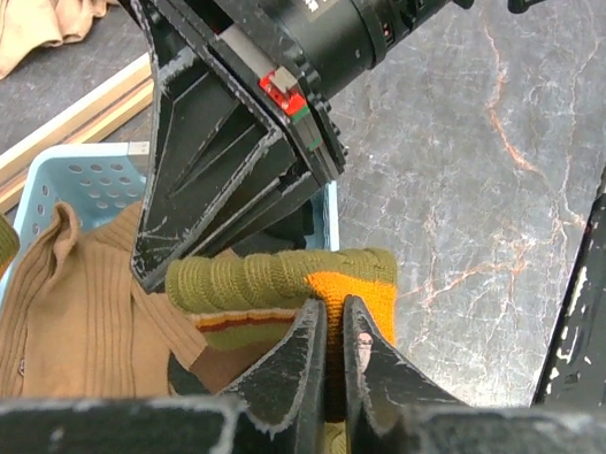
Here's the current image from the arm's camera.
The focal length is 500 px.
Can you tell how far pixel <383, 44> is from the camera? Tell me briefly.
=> Approximately 208 mm.
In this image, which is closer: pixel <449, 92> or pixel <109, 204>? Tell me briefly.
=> It's pixel <109, 204>.
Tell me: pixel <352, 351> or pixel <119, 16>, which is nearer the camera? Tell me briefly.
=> Pixel <352, 351> is closer to the camera.
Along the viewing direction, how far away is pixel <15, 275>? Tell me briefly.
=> About 320 mm from the camera.
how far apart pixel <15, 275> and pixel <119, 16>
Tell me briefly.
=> About 335 mm.
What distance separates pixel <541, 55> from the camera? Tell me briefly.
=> 492 mm, roughly.
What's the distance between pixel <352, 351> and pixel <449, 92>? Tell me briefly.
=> Around 430 mm.
